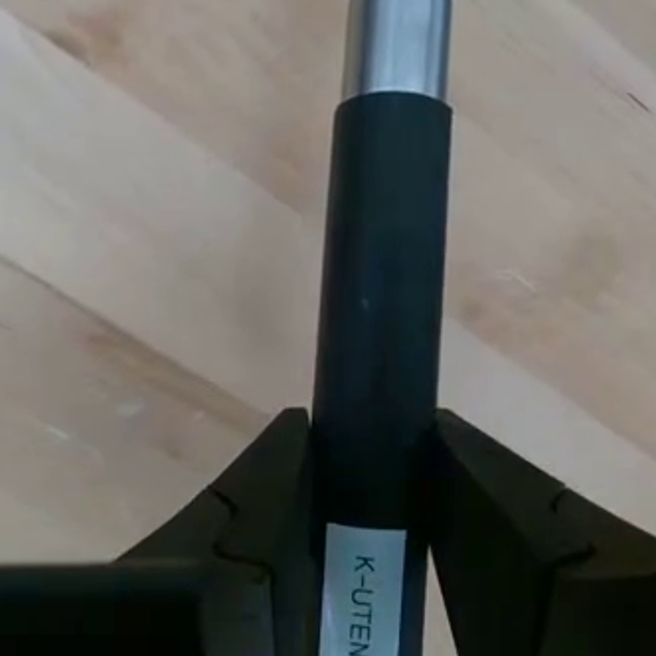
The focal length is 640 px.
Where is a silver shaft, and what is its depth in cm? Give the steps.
Position in the image: (380, 32)
Edge pixels: (349, 33), (448, 35)
Apparent span = √((448 - 349)² + (35 - 33)²) = 99 px
Physical span ≈ 1.6 cm
Distance from the camera = focal length · physical span / apparent span = 640 · 1.6 / 99 = 10.3 cm
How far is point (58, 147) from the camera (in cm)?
14.6
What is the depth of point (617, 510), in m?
0.18
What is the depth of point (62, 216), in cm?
14.6
